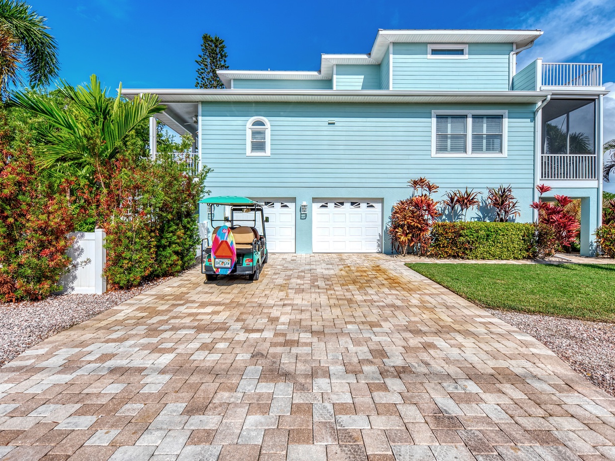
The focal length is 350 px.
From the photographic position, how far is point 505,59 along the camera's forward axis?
1410 cm

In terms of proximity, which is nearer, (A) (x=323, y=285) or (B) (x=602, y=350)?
(B) (x=602, y=350)

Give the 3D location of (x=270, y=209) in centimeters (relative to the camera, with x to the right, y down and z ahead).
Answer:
(-139, -82, 1301)

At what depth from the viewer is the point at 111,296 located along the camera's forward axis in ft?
20.9

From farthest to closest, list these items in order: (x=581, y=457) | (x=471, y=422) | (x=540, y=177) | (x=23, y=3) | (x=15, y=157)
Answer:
1. (x=540, y=177)
2. (x=23, y=3)
3. (x=15, y=157)
4. (x=471, y=422)
5. (x=581, y=457)

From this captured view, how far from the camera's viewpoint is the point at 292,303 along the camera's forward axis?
19.5ft

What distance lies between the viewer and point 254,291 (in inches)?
269

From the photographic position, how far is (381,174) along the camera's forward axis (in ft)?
42.2

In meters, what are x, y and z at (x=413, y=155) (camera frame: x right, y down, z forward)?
(3.99, -2.83, 12.80)

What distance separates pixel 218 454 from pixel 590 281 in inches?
352

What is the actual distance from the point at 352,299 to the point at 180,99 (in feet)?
33.4

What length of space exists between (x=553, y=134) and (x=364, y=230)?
10.0m

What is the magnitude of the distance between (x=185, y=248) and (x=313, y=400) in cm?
688

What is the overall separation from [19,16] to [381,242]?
13.5 meters

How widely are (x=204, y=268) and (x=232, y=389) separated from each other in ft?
16.9

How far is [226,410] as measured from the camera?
267 cm

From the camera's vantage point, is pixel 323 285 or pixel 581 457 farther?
pixel 323 285

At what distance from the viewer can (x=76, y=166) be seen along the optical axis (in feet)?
23.8

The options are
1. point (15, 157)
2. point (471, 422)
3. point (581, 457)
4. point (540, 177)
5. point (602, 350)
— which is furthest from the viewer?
point (540, 177)

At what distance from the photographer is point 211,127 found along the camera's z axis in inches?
502

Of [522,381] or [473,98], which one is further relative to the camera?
[473,98]

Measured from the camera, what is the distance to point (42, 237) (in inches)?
224

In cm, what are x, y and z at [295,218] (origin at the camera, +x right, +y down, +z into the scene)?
(-42, -48, 1296)
